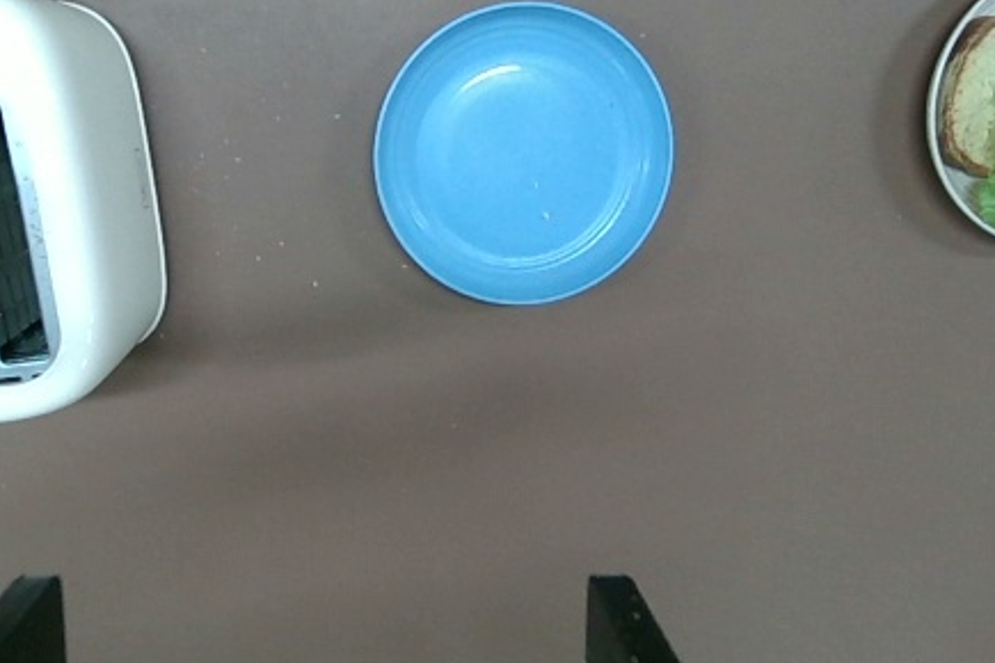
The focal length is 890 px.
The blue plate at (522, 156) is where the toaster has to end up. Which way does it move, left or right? Right
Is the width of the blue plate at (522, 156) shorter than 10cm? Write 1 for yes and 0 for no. 0
